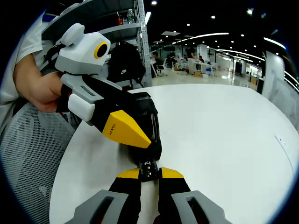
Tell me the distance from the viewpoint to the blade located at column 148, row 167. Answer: 114 millimeters or so.
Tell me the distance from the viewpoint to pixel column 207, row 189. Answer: 92 millimeters or so.
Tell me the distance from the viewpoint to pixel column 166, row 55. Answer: 4717 millimeters or so.
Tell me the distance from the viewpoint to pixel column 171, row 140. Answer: 178 millimeters or so.
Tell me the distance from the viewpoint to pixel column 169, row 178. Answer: 76 millimeters or so.
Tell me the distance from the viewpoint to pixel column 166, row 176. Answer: 81 millimeters or so.
